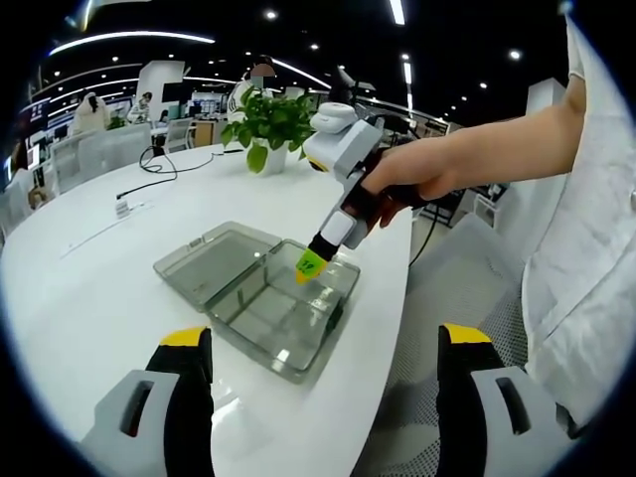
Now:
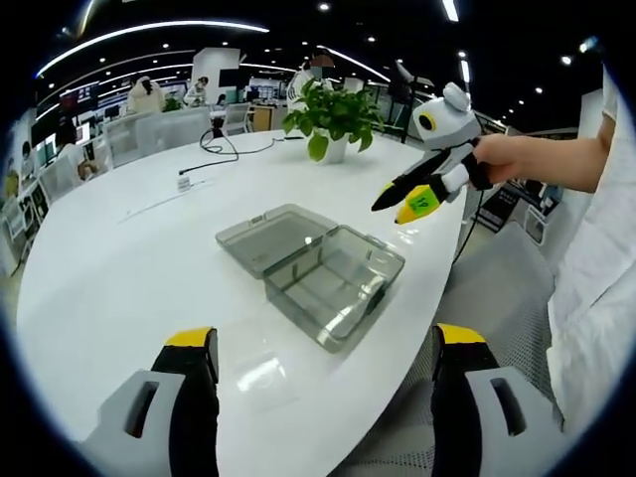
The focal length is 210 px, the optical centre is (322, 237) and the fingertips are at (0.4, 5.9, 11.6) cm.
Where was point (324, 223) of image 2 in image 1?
[267, 239]
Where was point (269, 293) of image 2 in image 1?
[216, 327]
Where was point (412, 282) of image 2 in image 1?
[370, 293]
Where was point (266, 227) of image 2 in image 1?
[206, 250]
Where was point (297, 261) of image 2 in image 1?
[242, 286]
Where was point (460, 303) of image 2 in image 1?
[423, 307]
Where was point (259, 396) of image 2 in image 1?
[228, 441]
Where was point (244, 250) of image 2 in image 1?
[185, 280]
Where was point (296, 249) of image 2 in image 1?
[240, 273]
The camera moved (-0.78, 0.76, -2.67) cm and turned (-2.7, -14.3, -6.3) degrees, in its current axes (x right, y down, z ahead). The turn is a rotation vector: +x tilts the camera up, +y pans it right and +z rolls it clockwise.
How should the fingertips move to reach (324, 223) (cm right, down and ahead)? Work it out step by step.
Same point in image 1: (267, 239)
Lens distortion: small
Corrected for the turn = (267, 239) rotated by (2.7, 14.3, 6.3) degrees = (321, 226)
Shift in x = 321 − 324 = -3 px, too small to triangulate
Depth by eye ≈ 35.3 cm
Right of the camera = (x − centre x) × depth ÷ focal length = (324 − 322) × 35.3 ÷ 210 = 0.3 cm
Down from the camera = (y − centre y) × depth ÷ focal length = (223 − 237) × 35.3 ÷ 210 = -2.4 cm
From the fingertips = (right, down, depth) − fingertips = (0.3, -2.4, 35.3) − (0.4, 5.9, 11.6) = (-0.1, -8.3, 23.7) cm
Between the fingers? no
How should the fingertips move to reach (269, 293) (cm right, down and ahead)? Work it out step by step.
Same point in image 1: (216, 327)
Lens distortion: too large to triangulate
Depth by eye ≈ 23.5 cm
Right of the camera ≈ -6.2 cm
Down from the camera ≈ 6.6 cm
From the fingertips = (right, down, depth) − fingertips = (-6.2, 6.6, 23.5) − (0.4, 5.9, 11.6) = (-6.6, 0.7, 11.9) cm
Between the fingers? no
